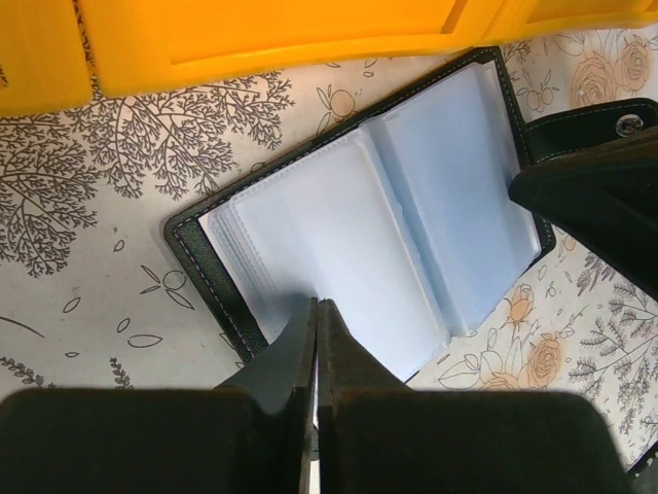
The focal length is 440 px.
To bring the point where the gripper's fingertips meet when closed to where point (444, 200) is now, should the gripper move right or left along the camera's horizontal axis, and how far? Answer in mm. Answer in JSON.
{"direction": "right", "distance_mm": 51}

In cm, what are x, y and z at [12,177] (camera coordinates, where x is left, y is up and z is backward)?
(8.6, 1.9, -11.9)

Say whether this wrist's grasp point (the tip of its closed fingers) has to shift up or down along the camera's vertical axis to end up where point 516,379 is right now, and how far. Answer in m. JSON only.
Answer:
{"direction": "down", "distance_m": 0.047}

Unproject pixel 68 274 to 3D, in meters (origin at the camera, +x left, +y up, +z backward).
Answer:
(0.076, -0.008, -0.127)

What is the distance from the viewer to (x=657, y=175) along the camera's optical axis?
0.152 meters

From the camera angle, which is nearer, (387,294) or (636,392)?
(387,294)

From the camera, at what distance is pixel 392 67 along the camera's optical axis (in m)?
0.173

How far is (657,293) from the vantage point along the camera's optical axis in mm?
164

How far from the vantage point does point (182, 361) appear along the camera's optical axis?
14.4 centimetres

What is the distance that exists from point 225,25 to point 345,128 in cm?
6.9

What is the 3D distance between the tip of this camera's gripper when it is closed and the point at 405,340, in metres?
0.048

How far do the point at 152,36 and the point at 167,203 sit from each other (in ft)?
0.182

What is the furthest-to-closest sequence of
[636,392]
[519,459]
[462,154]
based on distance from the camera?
[636,392] > [462,154] > [519,459]

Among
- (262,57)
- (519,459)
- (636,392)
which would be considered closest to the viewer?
(519,459)

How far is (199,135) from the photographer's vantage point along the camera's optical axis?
14.1 centimetres

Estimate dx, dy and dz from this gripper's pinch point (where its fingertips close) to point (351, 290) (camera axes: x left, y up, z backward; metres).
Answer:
(-0.012, 0.004, -0.016)

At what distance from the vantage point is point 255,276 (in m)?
0.148

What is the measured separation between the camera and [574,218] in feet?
0.596

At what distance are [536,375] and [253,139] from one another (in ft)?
0.617

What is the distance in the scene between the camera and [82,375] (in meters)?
0.131

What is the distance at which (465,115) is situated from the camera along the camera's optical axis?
0.604 ft

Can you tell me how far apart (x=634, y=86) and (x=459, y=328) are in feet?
0.600

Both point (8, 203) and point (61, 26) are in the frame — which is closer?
point (61, 26)

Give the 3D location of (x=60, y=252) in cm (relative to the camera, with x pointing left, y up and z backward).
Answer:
(7.7, -0.2, -12.5)

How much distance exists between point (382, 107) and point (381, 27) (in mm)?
44

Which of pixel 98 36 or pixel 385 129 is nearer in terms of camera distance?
pixel 98 36

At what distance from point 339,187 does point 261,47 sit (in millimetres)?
60
